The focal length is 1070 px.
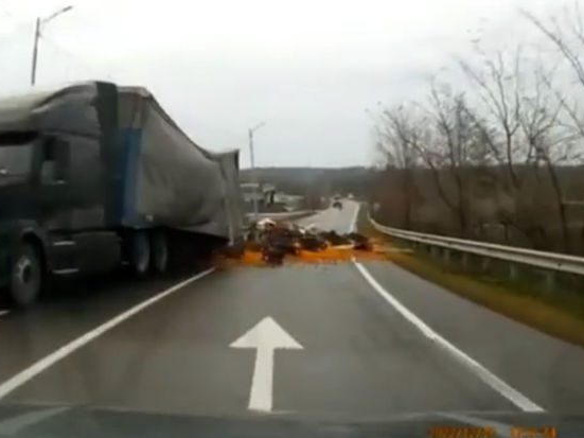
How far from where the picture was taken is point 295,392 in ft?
30.4

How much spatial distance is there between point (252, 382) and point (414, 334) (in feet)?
14.1

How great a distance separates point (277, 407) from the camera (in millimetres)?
8429

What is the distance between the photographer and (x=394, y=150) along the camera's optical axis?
6902cm

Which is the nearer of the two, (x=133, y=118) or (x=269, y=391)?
(x=269, y=391)

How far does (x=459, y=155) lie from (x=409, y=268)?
1853cm

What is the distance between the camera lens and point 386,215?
77.6 meters

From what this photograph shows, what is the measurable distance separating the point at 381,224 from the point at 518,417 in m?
71.4

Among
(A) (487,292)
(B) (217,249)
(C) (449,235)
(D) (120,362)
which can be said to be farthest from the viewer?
(C) (449,235)

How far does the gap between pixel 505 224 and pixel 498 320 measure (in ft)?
70.5

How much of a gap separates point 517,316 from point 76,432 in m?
12.1

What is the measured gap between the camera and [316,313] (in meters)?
16.4

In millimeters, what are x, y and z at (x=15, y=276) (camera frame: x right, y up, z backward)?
(-4412, -913, -17029)

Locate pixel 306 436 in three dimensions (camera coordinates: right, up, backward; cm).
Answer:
(7, -105, -518)

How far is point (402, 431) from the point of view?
5264 mm

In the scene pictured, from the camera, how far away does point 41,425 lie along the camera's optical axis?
5.22 metres

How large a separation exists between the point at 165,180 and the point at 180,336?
39.2 ft

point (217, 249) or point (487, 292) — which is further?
point (217, 249)

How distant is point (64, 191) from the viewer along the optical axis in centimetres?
1883

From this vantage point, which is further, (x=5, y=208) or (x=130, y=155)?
(x=130, y=155)

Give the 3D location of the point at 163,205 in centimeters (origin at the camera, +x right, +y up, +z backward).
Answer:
(-299, 32, -2492)

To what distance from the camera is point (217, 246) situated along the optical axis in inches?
1223

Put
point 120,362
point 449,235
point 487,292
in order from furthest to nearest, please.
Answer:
point 449,235 → point 487,292 → point 120,362
